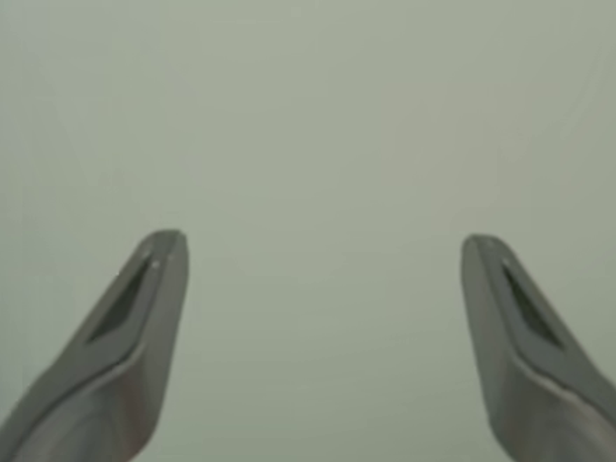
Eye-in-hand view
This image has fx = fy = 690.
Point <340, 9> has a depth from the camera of 649 millimetres.
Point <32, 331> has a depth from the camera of 870 millimetres.
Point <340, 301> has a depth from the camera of 744 millimetres.
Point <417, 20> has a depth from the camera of 635 millimetres.
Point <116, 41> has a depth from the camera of 717 millimetres.
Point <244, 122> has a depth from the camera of 709 millimetres.
